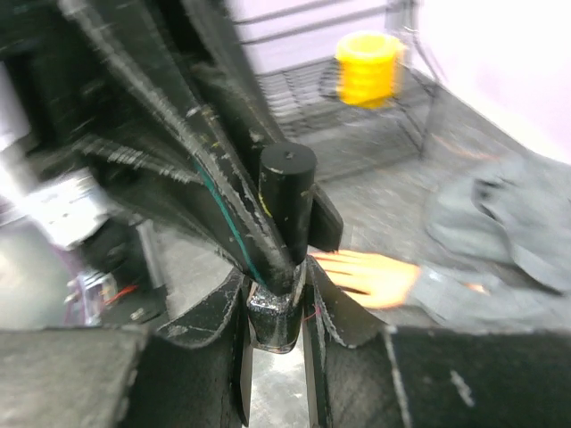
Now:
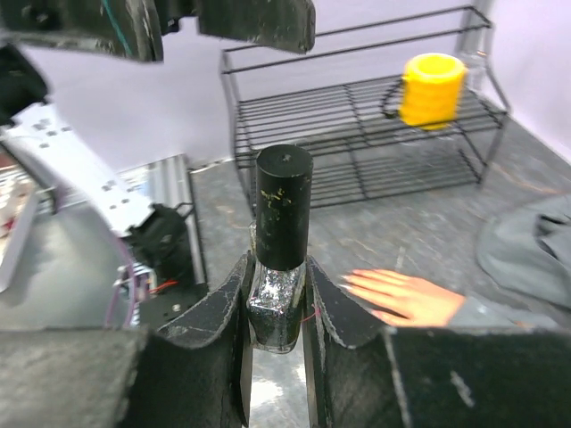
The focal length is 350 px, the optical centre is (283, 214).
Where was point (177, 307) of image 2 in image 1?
[135, 315]
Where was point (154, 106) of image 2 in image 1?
hidden
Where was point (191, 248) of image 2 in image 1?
[145, 253]
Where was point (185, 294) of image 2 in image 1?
[143, 300]
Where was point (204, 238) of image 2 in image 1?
[157, 241]
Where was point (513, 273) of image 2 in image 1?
[459, 237]
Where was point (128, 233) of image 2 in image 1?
[72, 247]
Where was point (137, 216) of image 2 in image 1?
[80, 230]
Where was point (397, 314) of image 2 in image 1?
[359, 292]
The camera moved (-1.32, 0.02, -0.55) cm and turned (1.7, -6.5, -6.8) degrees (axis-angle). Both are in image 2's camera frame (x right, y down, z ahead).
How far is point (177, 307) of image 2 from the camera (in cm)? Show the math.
Same point in image 1: (135, 315)
Lens distortion: small
With the camera's turn undone = (135, 315) rotated by (-1.7, 6.5, 6.8) degrees = (168, 306)
Parallax in x = 168 - 177 = -9 px, too small to triangulate
Depth ≈ 56.6 cm
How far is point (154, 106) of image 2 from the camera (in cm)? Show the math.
Same point in image 1: hidden, so can't triangulate
Depth ≈ 71.8 cm
